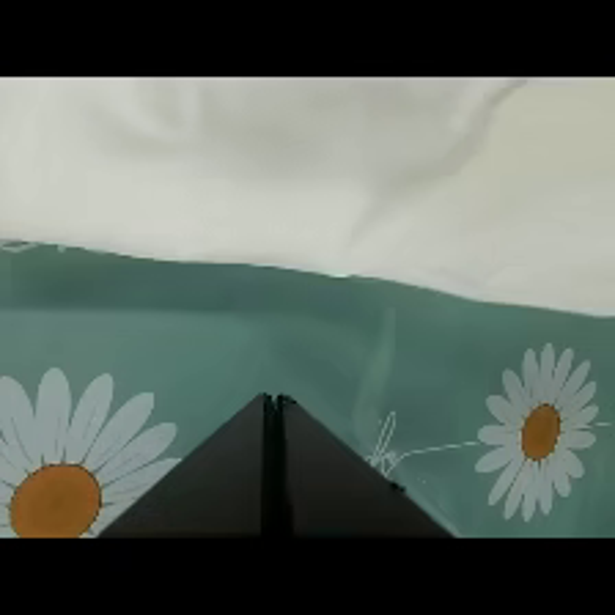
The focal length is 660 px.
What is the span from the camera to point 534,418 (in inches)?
17.07

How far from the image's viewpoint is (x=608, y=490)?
0.49 m

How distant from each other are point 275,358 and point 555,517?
0.859ft

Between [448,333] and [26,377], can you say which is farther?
[448,333]

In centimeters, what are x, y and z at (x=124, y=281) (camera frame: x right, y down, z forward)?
(-7.0, -1.6, 28.5)

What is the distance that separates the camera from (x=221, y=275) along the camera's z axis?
0.31m

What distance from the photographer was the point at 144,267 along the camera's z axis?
28.9 cm

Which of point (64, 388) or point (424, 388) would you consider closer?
point (64, 388)

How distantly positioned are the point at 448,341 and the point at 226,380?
0.470ft

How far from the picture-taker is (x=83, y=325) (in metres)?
0.28

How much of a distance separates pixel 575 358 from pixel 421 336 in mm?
140

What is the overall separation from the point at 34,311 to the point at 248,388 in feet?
0.35

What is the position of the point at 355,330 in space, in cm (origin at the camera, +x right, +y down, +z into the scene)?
(3.7, 0.7, 35.1)

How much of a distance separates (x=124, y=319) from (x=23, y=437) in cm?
6.4

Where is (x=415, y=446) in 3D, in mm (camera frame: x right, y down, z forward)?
(75, 74, 383)

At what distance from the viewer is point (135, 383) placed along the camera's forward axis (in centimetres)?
29.3

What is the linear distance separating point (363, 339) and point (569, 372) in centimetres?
17.8

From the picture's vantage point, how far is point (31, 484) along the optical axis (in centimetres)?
27.5

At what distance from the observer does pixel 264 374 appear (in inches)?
12.84

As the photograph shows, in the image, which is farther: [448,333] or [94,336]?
[448,333]

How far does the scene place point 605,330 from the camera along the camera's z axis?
1.505ft
